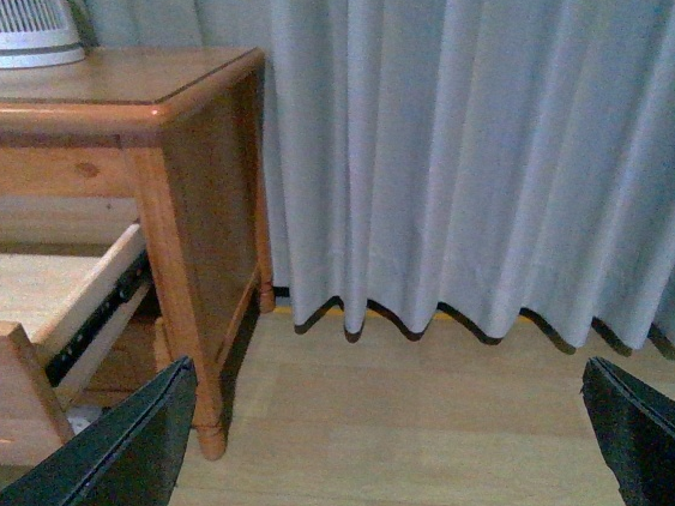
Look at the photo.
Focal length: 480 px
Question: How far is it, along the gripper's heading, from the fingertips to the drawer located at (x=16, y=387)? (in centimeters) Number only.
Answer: 16.2

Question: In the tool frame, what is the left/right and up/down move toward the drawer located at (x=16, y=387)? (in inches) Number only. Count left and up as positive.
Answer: +9.3, -6.4

